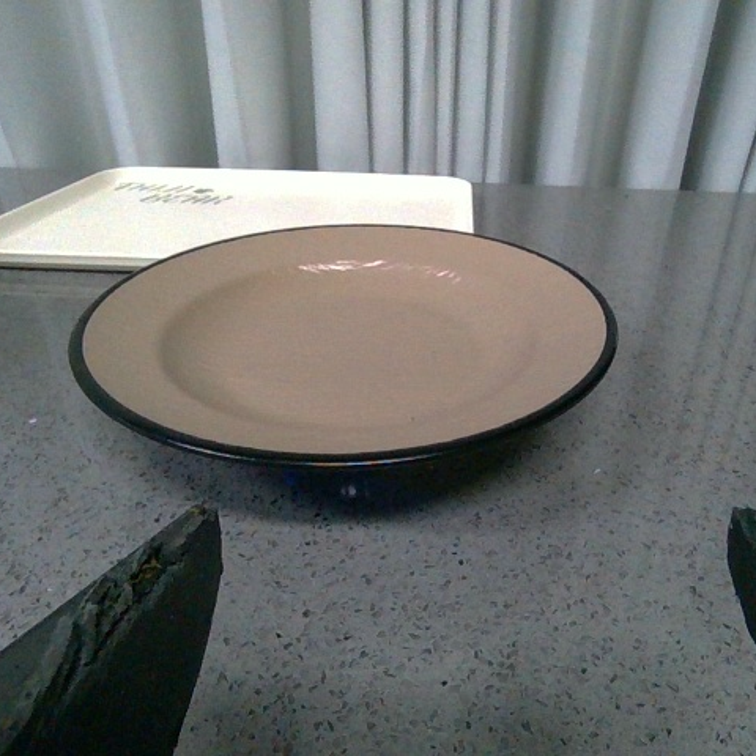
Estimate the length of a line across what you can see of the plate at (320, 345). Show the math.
Actual size ~ 20.8 cm
Edge pixels: (70, 345), (615, 345)
Size in the image = 615 - 70 = 545 px
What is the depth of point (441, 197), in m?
0.614
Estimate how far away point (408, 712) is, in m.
0.165
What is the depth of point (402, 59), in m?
0.630
